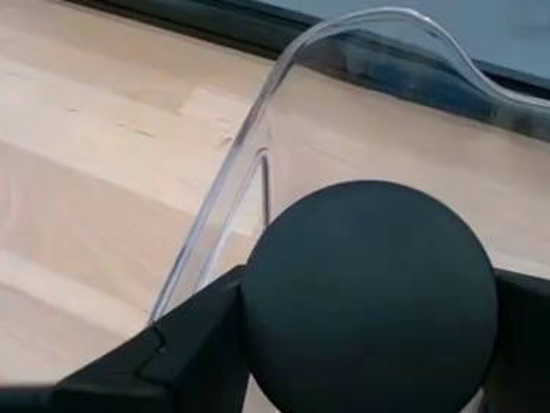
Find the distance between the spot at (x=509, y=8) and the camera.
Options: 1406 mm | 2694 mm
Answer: 1406 mm
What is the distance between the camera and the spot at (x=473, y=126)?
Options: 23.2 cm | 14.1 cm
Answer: 23.2 cm
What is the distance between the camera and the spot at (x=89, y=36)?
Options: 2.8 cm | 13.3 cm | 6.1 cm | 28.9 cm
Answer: 28.9 cm
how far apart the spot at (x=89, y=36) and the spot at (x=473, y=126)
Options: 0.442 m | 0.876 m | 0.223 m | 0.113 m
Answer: 0.223 m
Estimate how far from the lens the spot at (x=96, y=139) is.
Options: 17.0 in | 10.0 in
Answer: 10.0 in
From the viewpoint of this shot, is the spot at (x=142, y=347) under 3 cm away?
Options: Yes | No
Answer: No
